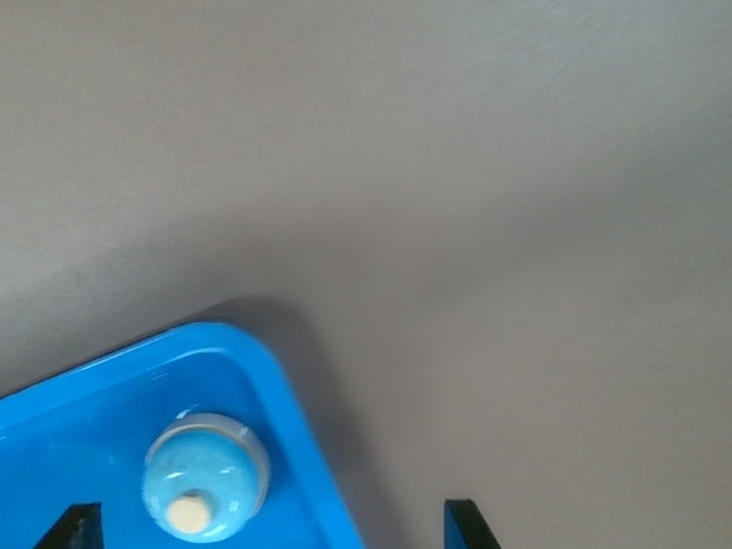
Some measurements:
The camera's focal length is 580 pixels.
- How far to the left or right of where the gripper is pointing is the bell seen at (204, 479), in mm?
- 39 millimeters left.
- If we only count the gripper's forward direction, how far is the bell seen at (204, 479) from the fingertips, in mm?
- 109 millimeters.
